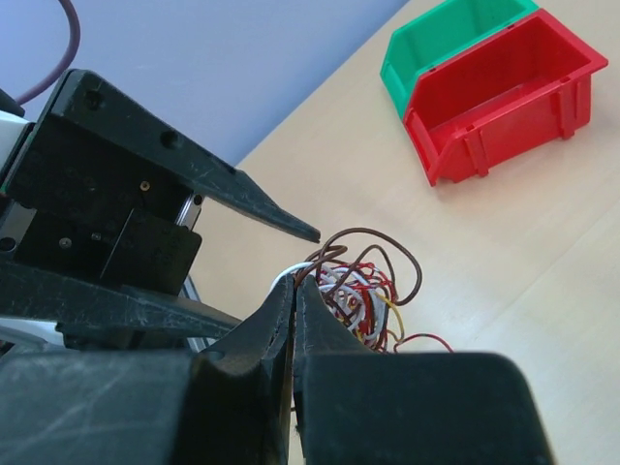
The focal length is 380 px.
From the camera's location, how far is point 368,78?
63.4 centimetres

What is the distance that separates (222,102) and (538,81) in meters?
0.493

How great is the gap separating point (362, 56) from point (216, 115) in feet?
0.928

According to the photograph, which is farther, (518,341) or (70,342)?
(70,342)

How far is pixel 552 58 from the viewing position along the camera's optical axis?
401 millimetres

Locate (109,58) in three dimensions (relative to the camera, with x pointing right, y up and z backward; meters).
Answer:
(-0.304, 0.266, -0.570)

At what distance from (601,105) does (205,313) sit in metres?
0.451

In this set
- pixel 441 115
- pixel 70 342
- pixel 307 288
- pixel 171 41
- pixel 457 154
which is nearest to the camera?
pixel 307 288

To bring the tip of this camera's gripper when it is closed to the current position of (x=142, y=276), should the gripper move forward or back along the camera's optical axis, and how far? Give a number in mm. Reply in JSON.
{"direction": "forward", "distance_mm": 37}

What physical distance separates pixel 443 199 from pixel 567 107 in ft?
0.477

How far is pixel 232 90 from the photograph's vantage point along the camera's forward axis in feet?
2.234

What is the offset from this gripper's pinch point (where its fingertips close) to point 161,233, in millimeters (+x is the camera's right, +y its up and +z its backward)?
(-71, 20, -44)

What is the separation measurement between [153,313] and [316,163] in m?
0.453

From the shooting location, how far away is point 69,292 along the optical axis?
6.19 inches

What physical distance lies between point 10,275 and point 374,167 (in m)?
0.437

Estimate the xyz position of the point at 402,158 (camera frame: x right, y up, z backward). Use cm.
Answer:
(11.9, 10.1, -50.2)

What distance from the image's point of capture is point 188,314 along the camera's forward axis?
168mm

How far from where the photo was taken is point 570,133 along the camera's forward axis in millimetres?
388

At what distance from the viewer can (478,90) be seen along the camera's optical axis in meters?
0.460

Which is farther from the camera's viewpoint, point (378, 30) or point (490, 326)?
point (378, 30)

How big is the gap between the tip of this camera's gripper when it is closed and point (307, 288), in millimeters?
23

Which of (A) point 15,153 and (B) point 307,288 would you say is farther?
(A) point 15,153

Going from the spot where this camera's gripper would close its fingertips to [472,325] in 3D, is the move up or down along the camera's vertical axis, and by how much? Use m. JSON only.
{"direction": "down", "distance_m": 0.064}

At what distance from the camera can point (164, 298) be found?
0.575ft

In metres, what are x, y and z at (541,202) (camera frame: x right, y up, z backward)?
(0.227, 0.032, -0.376)

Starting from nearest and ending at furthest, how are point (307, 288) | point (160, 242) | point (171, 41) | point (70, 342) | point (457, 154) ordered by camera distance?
1. point (307, 288)
2. point (160, 242)
3. point (457, 154)
4. point (70, 342)
5. point (171, 41)

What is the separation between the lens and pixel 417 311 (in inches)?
15.10
